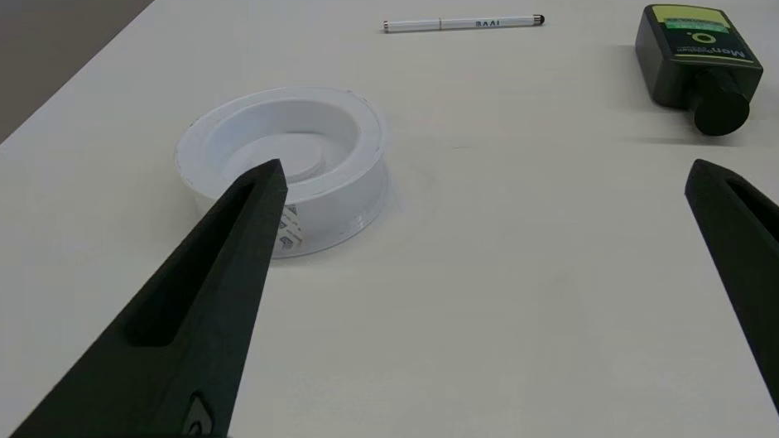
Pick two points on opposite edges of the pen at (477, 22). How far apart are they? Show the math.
Real size ~ 13.9 cm
Opposite edges: (383, 27), (543, 19)
Apparent size = sqrt((543 - 383)**2 + (27 - 19)**2) = 160 px
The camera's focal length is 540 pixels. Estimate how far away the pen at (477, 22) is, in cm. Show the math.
Distance from the camera = focal length * real size / apparent size = 540 * 13.9 / 160 = 46.9 cm
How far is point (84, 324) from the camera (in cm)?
22.5
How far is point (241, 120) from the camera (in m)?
0.29
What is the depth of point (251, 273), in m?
0.10
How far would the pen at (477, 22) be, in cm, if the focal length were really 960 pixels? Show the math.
Distance from the camera = focal length * real size / apparent size = 960 * 13.9 / 160 = 83.4 cm
